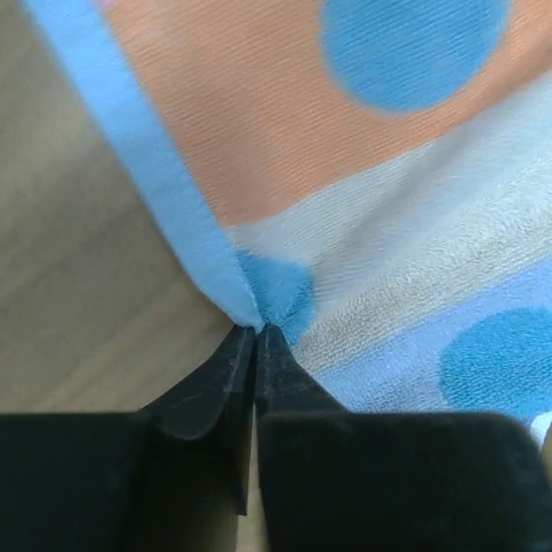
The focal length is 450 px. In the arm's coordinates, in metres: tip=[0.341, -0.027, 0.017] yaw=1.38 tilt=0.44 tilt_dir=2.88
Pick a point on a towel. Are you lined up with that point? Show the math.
Towel: pixel (396, 181)
Going straight down, the gripper lands at: (258, 326)
Gap right in the picture ≈ 0.042 m
Gap up in the picture ≈ 0.049 m
Picture right, in the arm's axes = (cos(yaw), sin(yaw)) = (cos(1.38), sin(1.38)) = (0.190, 0.982)
Picture up, in the arm's axes = (-sin(yaw), cos(yaw)) = (-0.982, 0.190)
Move = gap right * picture right + gap up * picture up = 0.042 * (0.190, 0.982) + 0.049 * (-0.982, 0.190) = (-0.040, 0.051) m
Goal = tip + move = (0.341, -0.027) + (-0.040, 0.051) = (0.301, 0.024) m
Distance to move = sqrt((-0.040)^2 + 0.051^2) = 0.065 m
Lined up (within 0.02 m)? 0.065 >= 0.02, so no
